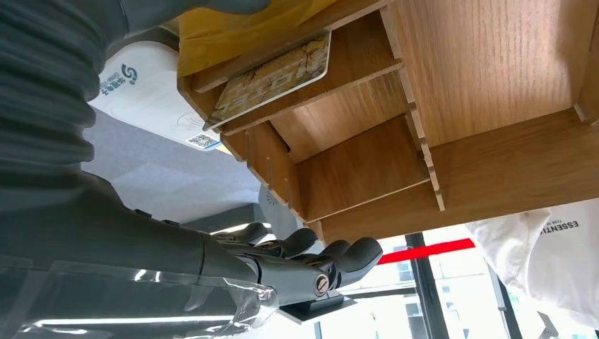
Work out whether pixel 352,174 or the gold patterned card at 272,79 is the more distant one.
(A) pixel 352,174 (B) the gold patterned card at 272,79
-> (A) pixel 352,174
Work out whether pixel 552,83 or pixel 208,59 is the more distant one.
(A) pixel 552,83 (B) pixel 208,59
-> (A) pixel 552,83
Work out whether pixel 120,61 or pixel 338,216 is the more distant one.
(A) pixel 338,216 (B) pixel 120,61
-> (A) pixel 338,216
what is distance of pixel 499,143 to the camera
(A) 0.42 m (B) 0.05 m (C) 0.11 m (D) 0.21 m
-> (D) 0.21 m
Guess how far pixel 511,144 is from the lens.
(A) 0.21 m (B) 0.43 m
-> (A) 0.21 m
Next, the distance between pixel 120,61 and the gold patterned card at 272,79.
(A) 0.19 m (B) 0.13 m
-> (B) 0.13 m
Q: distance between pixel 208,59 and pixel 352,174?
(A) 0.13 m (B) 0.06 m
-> (A) 0.13 m
